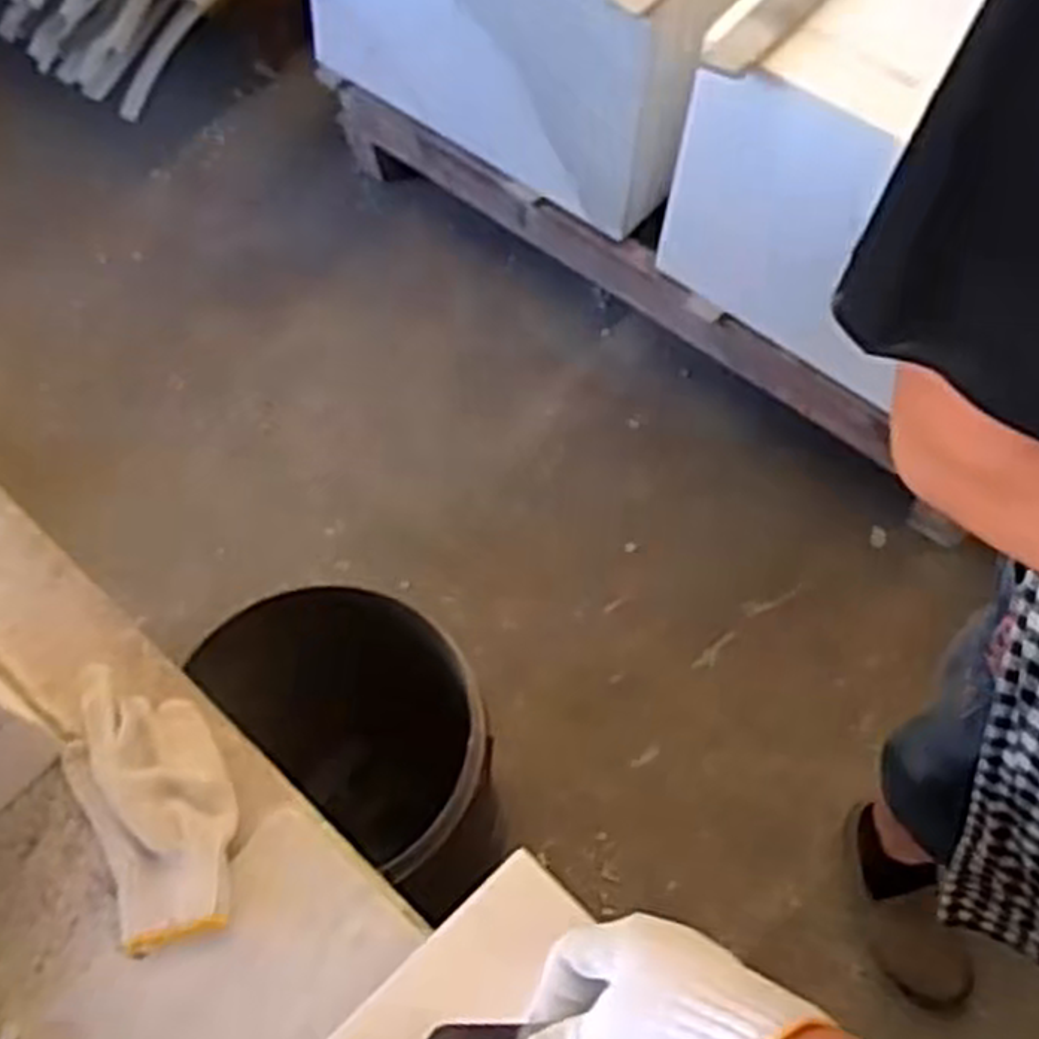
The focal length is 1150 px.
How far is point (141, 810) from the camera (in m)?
0.622
